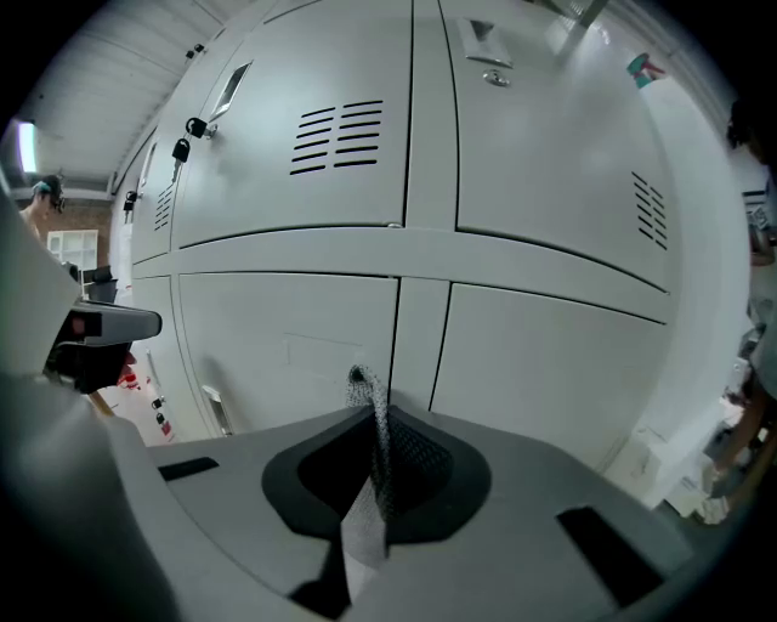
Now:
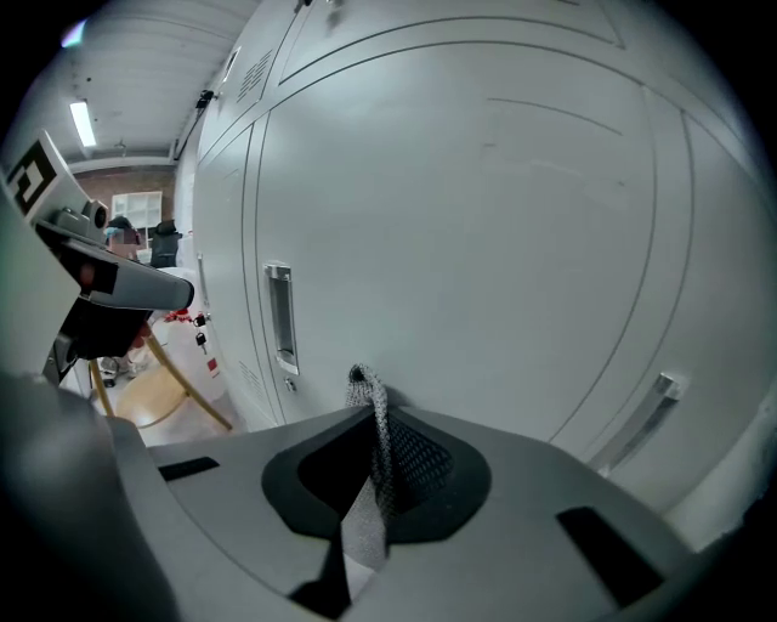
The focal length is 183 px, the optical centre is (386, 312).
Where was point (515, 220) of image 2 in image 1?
[306, 399]
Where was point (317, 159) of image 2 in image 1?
[217, 343]
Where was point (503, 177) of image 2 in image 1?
[296, 381]
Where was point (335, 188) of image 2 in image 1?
[231, 366]
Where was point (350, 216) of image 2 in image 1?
[242, 383]
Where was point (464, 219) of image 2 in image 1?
[286, 396]
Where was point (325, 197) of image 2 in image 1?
[227, 368]
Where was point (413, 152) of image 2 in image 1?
[258, 361]
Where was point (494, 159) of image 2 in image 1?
[291, 372]
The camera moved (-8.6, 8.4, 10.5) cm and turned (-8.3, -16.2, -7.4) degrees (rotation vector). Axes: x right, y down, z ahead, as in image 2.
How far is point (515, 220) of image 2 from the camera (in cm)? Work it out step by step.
Same point in image 1: (306, 399)
Lens distortion: too large to triangulate
Depth ≈ 6.2 cm
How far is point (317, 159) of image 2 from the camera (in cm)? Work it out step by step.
Same point in image 1: (217, 343)
Lens distortion: too large to triangulate
Depth ≈ 9.2 cm
